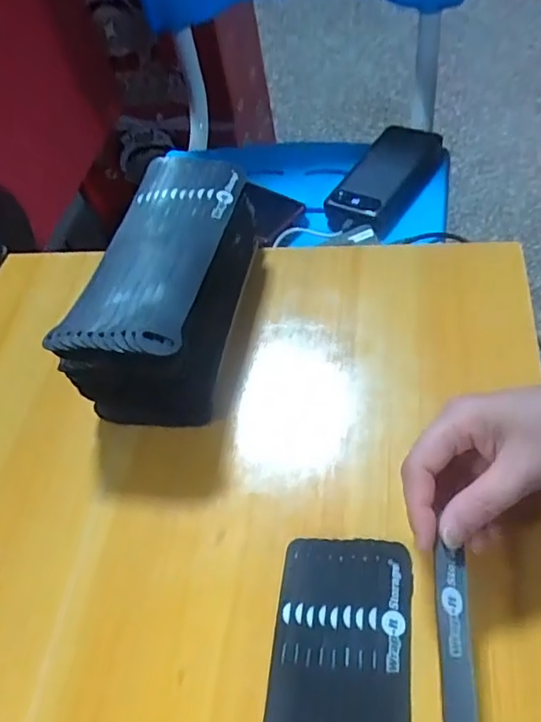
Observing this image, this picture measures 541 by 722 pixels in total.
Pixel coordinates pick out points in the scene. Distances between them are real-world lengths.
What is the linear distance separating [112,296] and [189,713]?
10.25 inches

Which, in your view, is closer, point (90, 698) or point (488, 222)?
point (90, 698)

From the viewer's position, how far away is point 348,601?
323 mm

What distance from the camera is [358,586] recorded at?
326mm

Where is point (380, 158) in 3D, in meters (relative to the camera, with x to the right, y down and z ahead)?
(0.133, -0.243, 0.676)

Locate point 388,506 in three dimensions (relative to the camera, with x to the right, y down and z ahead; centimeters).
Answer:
(7.3, 9.0, 35.0)

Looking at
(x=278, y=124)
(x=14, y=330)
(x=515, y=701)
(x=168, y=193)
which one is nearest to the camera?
(x=515, y=701)

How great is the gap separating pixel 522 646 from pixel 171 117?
4.322 feet

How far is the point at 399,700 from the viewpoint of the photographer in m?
0.29

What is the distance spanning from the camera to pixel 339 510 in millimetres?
354

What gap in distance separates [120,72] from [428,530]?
1324 millimetres

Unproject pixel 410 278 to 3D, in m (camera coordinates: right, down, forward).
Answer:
(0.129, -0.076, 0.520)

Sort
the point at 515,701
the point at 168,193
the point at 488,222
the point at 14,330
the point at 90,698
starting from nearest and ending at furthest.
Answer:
the point at 515,701 < the point at 90,698 < the point at 168,193 < the point at 14,330 < the point at 488,222

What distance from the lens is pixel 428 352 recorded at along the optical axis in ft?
1.87

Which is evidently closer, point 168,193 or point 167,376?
point 167,376

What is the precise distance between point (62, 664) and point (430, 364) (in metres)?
0.41

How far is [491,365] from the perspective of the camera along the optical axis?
0.57 m

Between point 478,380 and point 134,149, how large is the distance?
121.0 cm

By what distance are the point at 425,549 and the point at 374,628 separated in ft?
0.21

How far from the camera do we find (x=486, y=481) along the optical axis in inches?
11.26

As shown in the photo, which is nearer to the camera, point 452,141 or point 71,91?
point 71,91

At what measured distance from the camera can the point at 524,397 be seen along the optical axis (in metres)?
0.30

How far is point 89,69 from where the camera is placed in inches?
52.00
